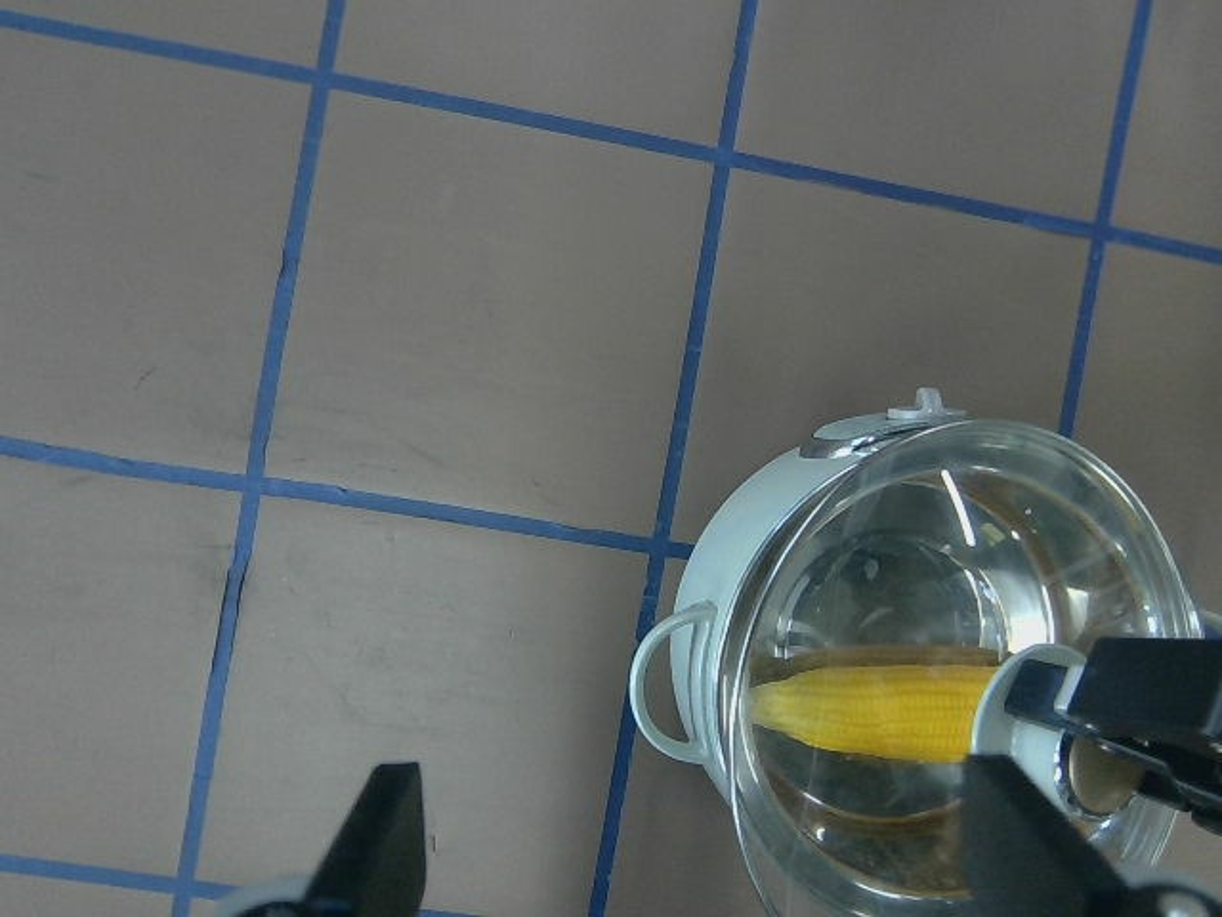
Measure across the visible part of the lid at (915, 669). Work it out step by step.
Physical size ≈ 25.1 cm
Edges: (752, 869), (1092, 454)
Apparent size = √((1092 − 752)² + (869 − 454)²) = 536 px
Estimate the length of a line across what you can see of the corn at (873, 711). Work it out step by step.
Physical size ≈ 4.4 cm
Edges: (873, 667), (873, 755)
Apparent size = 755 − 667 = 88 px
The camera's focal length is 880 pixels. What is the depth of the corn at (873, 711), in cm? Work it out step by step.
Distance = focal length × physical size / apparent size = 880 × 4.4 / 88 = 44.0 cm
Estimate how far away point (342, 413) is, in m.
0.52
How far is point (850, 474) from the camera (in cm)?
40.7
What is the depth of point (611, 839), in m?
0.53
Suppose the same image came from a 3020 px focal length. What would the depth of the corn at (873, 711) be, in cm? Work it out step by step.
Distance = focal length × physical size / apparent size = 3020 × 4.4 / 88 = 151.0 cm
